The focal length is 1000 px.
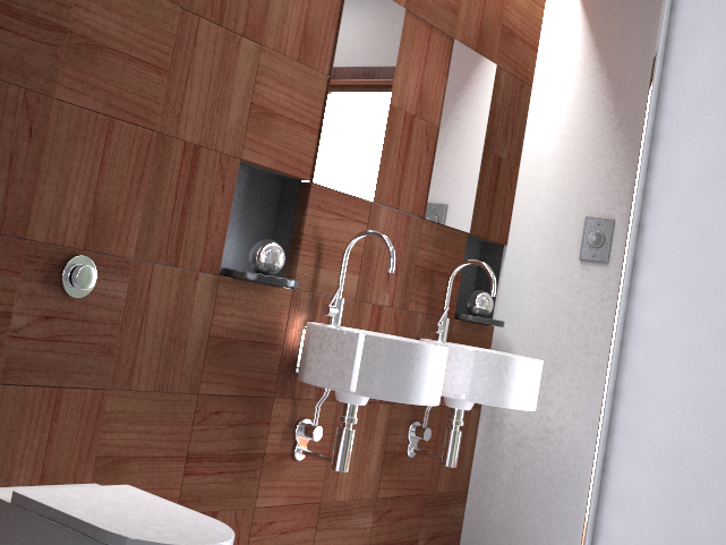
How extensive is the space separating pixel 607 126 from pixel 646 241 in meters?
0.13

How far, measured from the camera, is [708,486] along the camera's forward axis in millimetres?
1029

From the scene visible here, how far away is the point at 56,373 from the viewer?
5.19ft

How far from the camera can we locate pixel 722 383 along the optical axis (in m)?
1.03

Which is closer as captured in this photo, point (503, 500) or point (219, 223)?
point (503, 500)

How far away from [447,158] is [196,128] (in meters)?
0.44

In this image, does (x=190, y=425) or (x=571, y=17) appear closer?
(x=571, y=17)

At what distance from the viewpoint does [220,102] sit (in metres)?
1.45

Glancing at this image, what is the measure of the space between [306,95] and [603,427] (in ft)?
1.93

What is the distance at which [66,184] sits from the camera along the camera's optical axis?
1629 millimetres

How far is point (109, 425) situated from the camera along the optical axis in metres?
1.49

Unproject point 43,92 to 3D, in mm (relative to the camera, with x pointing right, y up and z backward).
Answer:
(-555, 312, -1699)

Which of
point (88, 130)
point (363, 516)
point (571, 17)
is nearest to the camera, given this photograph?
point (571, 17)

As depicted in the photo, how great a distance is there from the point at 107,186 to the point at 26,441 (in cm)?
43

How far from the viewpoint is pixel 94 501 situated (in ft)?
4.89

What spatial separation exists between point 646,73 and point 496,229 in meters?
0.24

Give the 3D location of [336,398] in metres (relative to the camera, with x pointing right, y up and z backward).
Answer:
(-0.03, -0.16, -1.27)

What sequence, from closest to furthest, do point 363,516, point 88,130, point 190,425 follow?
point 363,516 → point 190,425 → point 88,130

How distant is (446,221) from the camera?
1.21 meters

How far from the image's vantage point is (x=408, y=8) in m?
1.28

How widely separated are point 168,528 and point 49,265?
49cm

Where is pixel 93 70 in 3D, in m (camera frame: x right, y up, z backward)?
(-0.45, 0.33, -1.63)

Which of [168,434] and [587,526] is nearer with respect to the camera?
[587,526]
